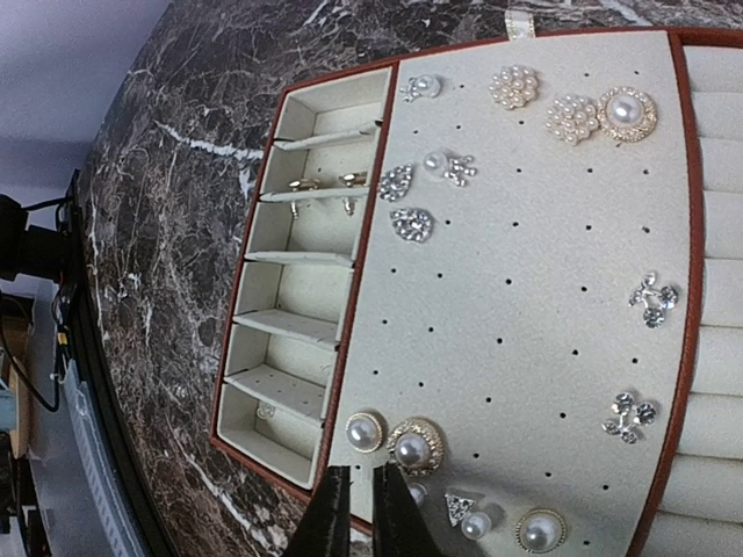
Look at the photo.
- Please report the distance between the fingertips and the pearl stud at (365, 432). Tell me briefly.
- Distance from the claw tips to the pearl stud at (365, 432) is estimated at 15 mm.
